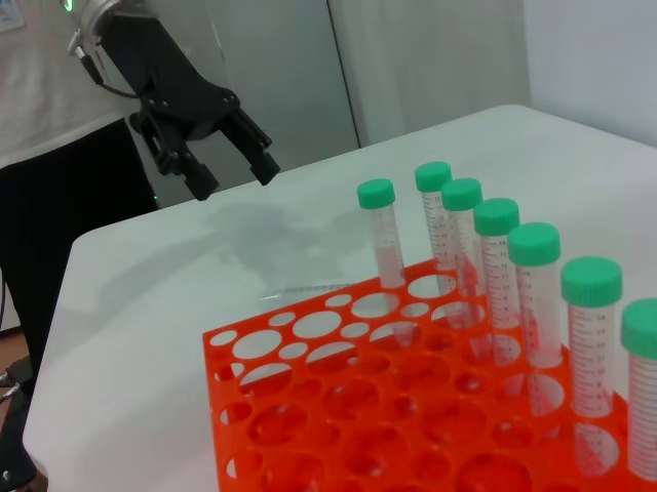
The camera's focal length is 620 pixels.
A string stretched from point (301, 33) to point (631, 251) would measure 1.92 metres.
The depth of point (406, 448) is 0.26 metres.
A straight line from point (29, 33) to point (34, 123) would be 0.17 metres long.
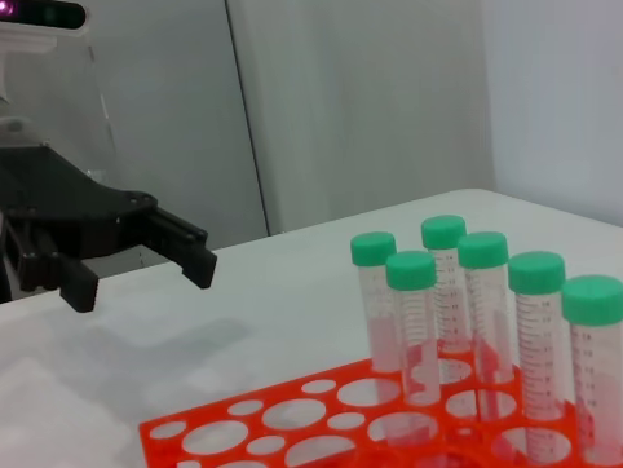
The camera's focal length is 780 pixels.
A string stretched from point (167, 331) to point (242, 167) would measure 1.76 metres.
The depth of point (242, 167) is 2.36 metres.
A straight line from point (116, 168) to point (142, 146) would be 0.10 metres long.
